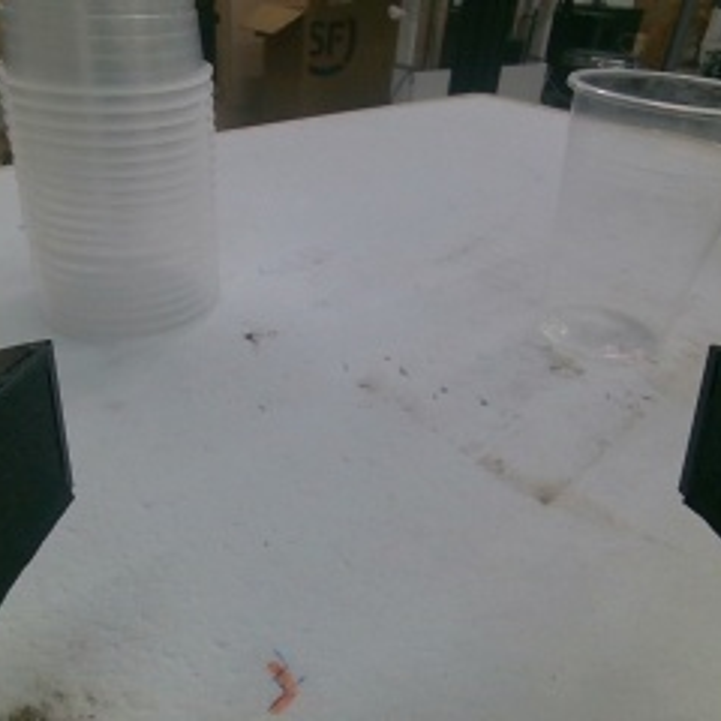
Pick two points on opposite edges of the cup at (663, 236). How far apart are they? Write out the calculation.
Physical size ~ 10.7 cm
Endpoints: (649, 355), (684, 75)
Apparent size = sqrt((684 - 649)**2 + (355 - 75)**2) = 282 px
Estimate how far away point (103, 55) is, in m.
0.193
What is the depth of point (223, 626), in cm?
14.5
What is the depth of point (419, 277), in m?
0.302
